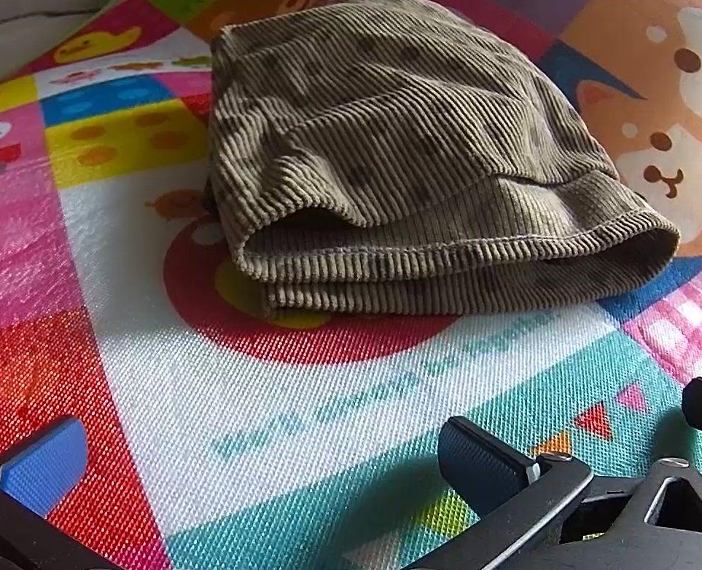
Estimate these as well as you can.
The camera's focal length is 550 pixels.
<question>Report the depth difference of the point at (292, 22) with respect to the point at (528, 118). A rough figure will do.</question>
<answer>Something like 5 cm.</answer>
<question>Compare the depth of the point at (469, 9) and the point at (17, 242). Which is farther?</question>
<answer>The point at (469, 9) is further away.</answer>
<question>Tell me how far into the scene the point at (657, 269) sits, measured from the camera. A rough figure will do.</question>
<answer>Estimated at 23 cm.</answer>
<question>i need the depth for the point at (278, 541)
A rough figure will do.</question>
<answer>The camera is 13 cm from the point at (278, 541).</answer>
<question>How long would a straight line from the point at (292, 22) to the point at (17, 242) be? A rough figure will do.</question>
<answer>It's about 20 cm.</answer>
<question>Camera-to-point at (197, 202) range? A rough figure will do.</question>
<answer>It's 25 cm away.</answer>
